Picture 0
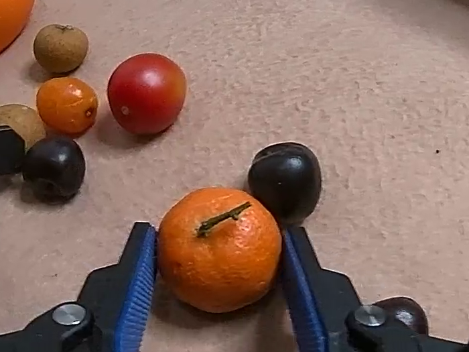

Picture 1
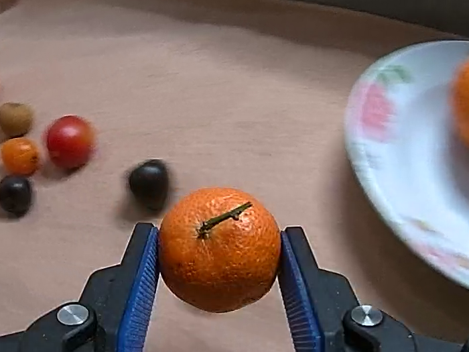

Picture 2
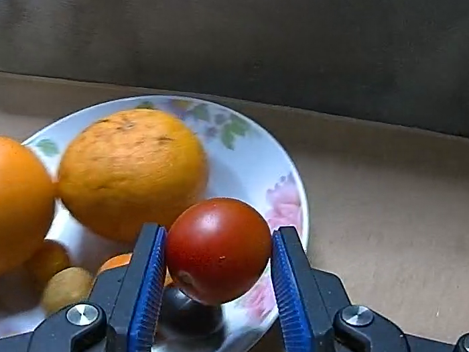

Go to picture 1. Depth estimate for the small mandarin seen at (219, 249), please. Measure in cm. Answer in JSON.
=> {"result_cm": 10.3}
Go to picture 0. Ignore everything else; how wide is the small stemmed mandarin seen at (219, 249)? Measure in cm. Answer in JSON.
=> {"result_cm": 3.4}
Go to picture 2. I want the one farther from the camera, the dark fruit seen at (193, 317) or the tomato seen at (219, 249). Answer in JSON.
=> {"result": "dark fruit"}
